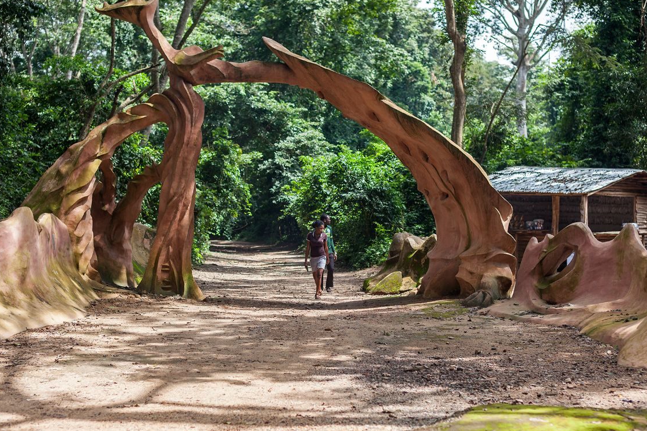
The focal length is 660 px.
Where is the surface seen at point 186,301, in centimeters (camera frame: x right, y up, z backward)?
(-219, -137, -1061)

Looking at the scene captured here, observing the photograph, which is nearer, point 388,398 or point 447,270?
point 388,398

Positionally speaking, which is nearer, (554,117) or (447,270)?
(447,270)

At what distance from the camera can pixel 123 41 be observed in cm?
2861

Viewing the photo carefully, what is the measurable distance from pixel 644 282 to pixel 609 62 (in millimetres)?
16938

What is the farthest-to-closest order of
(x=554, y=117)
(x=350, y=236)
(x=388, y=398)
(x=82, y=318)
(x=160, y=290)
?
1. (x=554, y=117)
2. (x=350, y=236)
3. (x=160, y=290)
4. (x=82, y=318)
5. (x=388, y=398)

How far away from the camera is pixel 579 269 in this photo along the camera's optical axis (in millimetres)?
8872

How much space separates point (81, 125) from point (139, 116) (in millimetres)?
4449

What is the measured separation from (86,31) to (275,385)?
30.7 meters

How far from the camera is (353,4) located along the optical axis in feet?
63.1

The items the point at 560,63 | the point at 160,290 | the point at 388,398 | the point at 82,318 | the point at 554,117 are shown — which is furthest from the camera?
the point at 554,117

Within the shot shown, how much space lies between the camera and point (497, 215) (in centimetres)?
1080

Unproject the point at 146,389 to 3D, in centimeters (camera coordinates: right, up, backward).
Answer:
(-134, -132, -504)

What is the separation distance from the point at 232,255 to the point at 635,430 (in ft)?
88.2

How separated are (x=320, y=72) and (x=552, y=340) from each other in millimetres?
5941

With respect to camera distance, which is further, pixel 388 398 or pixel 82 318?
pixel 82 318

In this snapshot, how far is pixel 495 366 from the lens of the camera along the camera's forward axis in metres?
6.04

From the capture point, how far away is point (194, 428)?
13.4ft

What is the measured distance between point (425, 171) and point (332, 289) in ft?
14.0

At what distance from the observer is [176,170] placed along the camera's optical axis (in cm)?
1095

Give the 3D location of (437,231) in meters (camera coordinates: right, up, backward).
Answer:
(2.09, -0.30, -12.12)

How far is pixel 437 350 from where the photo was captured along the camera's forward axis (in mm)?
6843

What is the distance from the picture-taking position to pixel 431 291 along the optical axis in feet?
37.7
